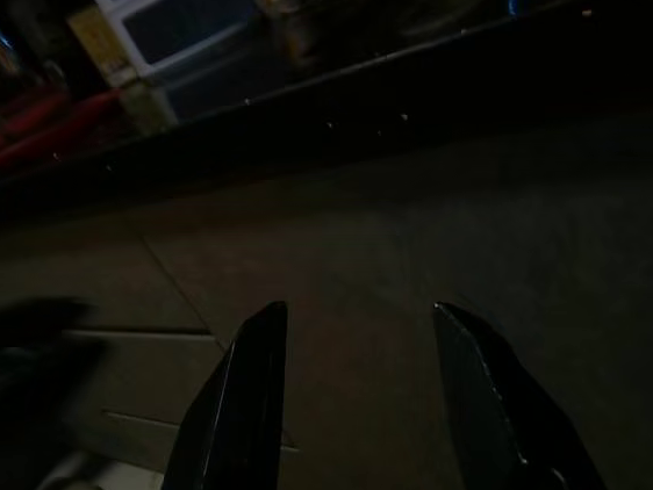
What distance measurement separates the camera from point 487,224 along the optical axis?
312 millimetres

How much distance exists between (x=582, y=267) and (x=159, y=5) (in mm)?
674

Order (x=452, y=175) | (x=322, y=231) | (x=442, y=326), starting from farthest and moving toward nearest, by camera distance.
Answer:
(x=322, y=231)
(x=452, y=175)
(x=442, y=326)

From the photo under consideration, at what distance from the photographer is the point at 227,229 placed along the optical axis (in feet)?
1.382

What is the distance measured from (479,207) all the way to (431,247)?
0.051 meters

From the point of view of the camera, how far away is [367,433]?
21.97 inches

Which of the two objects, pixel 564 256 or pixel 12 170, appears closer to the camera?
pixel 564 256

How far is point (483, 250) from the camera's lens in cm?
32.7

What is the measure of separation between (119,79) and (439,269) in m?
0.840

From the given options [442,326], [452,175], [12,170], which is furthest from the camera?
[12,170]

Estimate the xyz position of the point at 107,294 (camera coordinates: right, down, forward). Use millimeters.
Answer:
(-282, 62, 597)

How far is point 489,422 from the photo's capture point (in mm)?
76

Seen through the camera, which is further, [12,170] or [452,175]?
[12,170]

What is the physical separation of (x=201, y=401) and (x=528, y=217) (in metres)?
0.270

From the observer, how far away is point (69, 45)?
910mm

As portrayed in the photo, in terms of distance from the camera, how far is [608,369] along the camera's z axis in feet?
1.163

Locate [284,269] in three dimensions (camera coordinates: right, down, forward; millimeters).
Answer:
(-39, 21, 425)

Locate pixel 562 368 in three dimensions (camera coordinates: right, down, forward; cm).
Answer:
(18.5, 9.7, 37.1)

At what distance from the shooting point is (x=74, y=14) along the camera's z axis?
86.7 cm

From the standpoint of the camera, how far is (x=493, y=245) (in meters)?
0.321

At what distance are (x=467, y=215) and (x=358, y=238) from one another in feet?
0.288

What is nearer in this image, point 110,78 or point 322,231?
point 322,231

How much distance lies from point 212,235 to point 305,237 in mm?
101
